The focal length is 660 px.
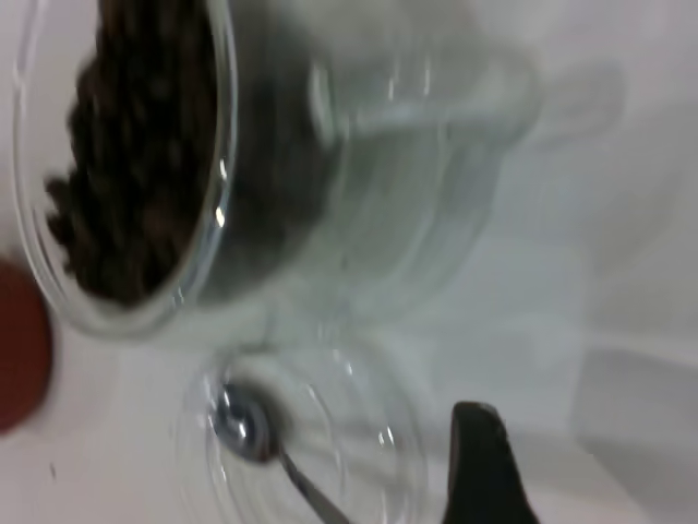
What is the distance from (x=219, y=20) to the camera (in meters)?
0.121

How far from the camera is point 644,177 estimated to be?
14.5cm

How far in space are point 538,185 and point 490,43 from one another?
0.038m

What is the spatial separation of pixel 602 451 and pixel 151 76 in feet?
0.443

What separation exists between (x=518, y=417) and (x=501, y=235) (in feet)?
0.150

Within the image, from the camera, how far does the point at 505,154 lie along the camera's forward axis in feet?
0.544

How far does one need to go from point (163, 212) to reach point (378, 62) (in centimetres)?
7.9

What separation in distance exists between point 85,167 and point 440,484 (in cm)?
12.3

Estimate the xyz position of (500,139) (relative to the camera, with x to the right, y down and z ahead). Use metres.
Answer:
(0.039, -0.032, 0.167)

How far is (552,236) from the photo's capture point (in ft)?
0.521

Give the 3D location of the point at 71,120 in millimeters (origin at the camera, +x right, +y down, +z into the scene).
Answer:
(-67, -37, 166)

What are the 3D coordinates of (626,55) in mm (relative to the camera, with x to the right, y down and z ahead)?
(62, -47, 146)

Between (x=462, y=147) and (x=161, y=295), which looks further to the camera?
(x=462, y=147)

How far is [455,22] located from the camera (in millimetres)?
172

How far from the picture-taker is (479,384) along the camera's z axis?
17.3 centimetres

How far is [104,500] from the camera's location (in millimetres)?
298

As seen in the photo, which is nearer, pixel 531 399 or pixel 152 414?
pixel 531 399

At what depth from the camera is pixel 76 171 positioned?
0.161 meters

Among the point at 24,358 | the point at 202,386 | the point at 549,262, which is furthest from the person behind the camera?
the point at 24,358

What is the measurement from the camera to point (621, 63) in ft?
0.482

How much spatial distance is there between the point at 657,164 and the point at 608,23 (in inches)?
1.32

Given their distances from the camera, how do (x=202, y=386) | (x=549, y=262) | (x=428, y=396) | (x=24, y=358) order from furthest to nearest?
(x=24, y=358) → (x=202, y=386) → (x=428, y=396) → (x=549, y=262)

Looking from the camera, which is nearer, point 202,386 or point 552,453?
point 552,453
